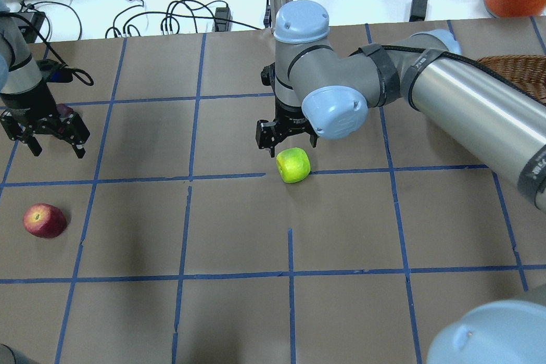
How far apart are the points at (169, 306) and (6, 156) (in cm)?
60.9
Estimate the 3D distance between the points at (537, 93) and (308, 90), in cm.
76.1
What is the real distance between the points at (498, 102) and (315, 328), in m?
0.56
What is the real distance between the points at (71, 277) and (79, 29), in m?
0.86
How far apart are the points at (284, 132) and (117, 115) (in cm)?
54.3
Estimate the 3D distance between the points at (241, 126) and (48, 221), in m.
0.49
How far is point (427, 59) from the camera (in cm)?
44.4
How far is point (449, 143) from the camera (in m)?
0.90
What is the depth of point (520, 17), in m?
1.05
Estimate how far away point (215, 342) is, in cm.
73.8
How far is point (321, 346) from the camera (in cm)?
71.9
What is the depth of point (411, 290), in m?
0.76
